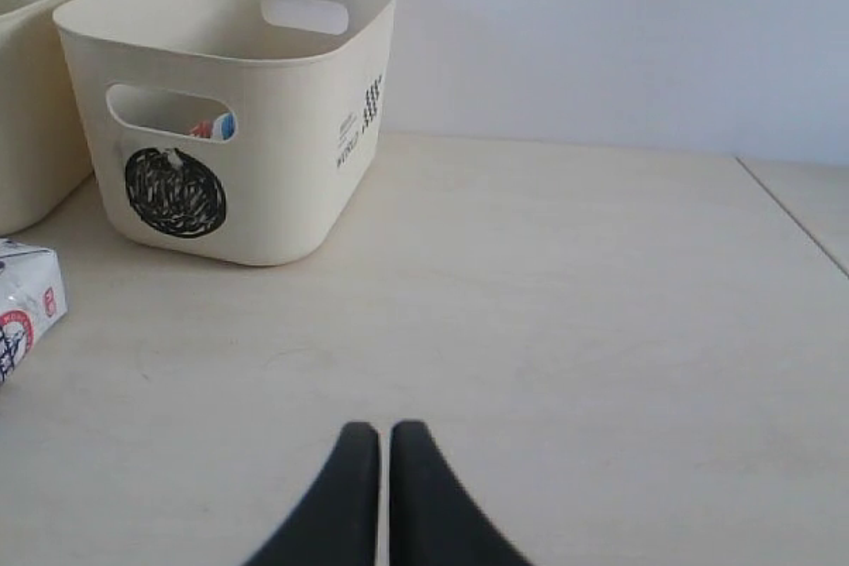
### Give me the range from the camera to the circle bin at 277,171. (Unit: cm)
41.5 centimeters

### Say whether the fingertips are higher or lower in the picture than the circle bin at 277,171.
Lower

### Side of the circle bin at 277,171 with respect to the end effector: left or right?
Left

